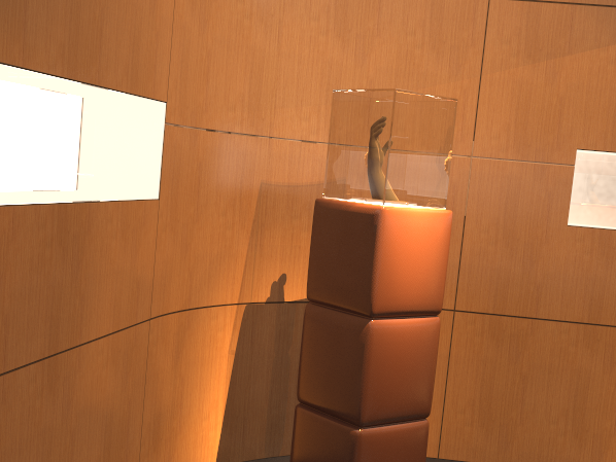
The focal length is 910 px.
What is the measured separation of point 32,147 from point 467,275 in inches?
112

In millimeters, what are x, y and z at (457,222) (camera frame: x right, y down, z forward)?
(801, -43, 4975)

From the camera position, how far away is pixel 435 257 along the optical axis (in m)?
4.15

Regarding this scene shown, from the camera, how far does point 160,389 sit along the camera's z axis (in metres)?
4.03

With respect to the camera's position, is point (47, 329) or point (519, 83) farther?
point (519, 83)

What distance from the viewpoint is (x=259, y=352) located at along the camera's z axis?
4.64 metres

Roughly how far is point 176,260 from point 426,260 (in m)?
1.12

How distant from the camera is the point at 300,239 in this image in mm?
4727

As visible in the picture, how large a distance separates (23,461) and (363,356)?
1607 millimetres

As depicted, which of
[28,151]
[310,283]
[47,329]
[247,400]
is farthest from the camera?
[247,400]

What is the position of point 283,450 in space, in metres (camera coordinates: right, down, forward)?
(-0.13, 1.16, 4.82)

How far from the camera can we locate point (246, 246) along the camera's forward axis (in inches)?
177

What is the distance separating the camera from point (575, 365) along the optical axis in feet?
16.4

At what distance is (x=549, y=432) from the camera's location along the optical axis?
5037mm

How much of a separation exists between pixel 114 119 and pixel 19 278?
82 cm

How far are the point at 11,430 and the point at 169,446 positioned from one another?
1463mm

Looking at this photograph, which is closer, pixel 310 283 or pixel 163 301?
pixel 163 301

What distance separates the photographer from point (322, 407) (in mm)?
4171

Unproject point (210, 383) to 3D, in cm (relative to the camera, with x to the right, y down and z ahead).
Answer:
(-47, 74, 441)

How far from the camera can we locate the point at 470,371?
5026mm

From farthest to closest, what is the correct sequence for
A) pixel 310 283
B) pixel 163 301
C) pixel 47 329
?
pixel 310 283
pixel 163 301
pixel 47 329

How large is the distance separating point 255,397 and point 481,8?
2.35 metres

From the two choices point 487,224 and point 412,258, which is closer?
point 412,258
